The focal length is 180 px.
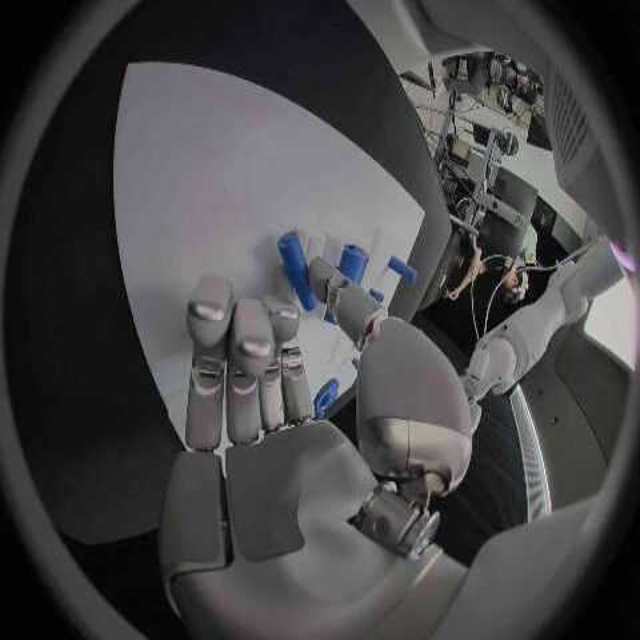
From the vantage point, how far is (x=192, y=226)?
0.259 ft

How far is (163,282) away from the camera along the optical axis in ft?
0.262

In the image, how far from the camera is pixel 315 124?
9.1cm

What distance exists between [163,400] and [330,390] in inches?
10.31

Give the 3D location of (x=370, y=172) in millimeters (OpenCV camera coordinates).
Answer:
(51, -110, 142)

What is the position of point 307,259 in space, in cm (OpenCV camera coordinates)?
(-0.7, -3.9, 14.5)

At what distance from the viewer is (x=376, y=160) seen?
0.141 metres

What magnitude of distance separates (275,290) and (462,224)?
4.367 ft

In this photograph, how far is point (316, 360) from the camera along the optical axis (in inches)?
9.71

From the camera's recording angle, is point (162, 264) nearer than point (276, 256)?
Yes

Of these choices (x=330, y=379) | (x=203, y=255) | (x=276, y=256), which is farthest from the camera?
(x=330, y=379)

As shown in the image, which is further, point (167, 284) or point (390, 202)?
point (390, 202)

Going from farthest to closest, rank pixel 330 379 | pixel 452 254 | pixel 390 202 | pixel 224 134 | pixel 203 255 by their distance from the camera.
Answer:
pixel 452 254 > pixel 330 379 > pixel 390 202 > pixel 203 255 > pixel 224 134

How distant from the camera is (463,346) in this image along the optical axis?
2294mm

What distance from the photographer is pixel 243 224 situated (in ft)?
0.324

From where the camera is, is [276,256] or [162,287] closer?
[162,287]

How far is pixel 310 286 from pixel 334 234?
49 mm

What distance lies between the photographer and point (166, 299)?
8.5 cm

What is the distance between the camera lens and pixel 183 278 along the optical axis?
88 mm

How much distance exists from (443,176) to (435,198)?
124.5cm

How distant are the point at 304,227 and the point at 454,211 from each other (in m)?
1.765

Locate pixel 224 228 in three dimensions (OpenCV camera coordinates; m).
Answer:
(-0.053, -0.043, 0.092)

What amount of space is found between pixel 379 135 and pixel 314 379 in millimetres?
266
